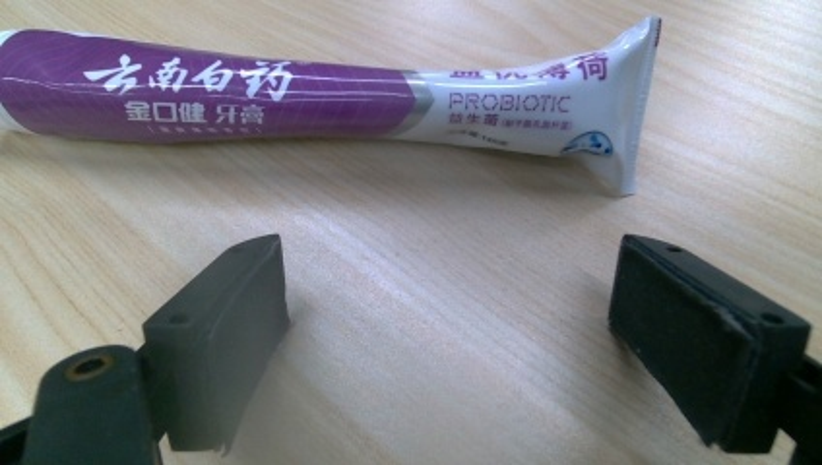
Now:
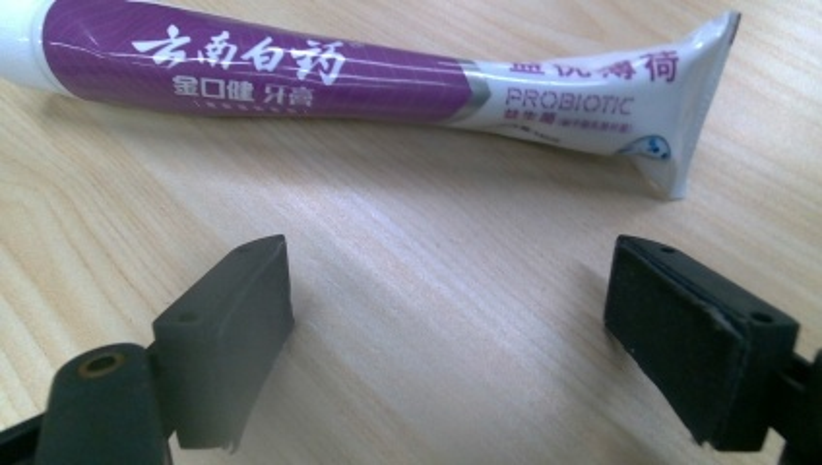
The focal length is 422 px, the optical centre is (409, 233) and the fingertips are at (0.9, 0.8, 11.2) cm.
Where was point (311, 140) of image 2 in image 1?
[268, 162]
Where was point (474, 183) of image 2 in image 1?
[430, 192]
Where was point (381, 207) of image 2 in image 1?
[339, 221]
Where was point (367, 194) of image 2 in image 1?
[325, 210]
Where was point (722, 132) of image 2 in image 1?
[663, 132]
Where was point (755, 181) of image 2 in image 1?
[699, 174]
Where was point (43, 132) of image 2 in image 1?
out of view
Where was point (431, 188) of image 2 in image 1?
[388, 200]
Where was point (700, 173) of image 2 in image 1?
[647, 170]
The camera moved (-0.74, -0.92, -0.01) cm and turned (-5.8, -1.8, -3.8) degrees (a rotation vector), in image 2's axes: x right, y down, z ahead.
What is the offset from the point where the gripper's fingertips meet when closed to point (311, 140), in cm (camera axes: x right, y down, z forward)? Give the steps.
In image 1: (268, 162)
Lens distortion: small
Without the rotation = (268, 162) rotated by (5.8, 1.8, 3.8) degrees = (286, 109)
Disparity in y = 109 - 140 = -31 px
Pixels from centre = 109 - 233 = -124 px
Depth = (focal length × move down - pixels from centre × move ahead) / disparity = (422 × (-0.92) - (-124) × (-0.01)) / (-31) = (-388.24 - 1.24) / (-31) = -389.48 / (-31) = 12.6 cm
Right of the camera = (x - centre x) × depth / focal length = (311 - 409) × 12.6 / 422 = -2.9 cm
Down from the camera = (y - centre y) × depth / focal length = (140 - 233) × 12.6 / 422 = -2.8 cm
Offset = (right, down, depth) - fingertips = (-2.9, -2.8, 12.6) - (0.9, 0.8, 11.2) = (-3.8, -3.6, 1.4) cm
Between the fingers? no
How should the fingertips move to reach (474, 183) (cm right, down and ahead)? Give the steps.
In image 1: (430, 192)
Lens distortion: small
Without the rotation = (430, 192) rotated by (5.8, 1.8, 3.8) degrees = (448, 150)
Disparity in y = 150 - 183 = -33 px
Pixels from centre = 150 - 233 = -83 px
Depth = (focal length × move down - pixels from centre × move ahead) / disparity = (422 × (-0.92) - (-83) × (-0.01)) / (-33) = (-388.24 - 0.83) / (-33) = -389.07 / (-33) = 11.8 cm
Right of the camera = (x - centre x) × depth / focal length = (474 - 409) × 11.8 / 422 = 1.8 cm
Down from the camera = (y - centre y) × depth / focal length = (183 - 233) × 11.8 / 422 = -1.4 cm
Offset = (right, down, depth) - fingertips = (1.8, -1.4, 11.8) - (0.9, 0.8, 11.2) = (0.9, -2.2, 0.6) cm
Between the fingers? no
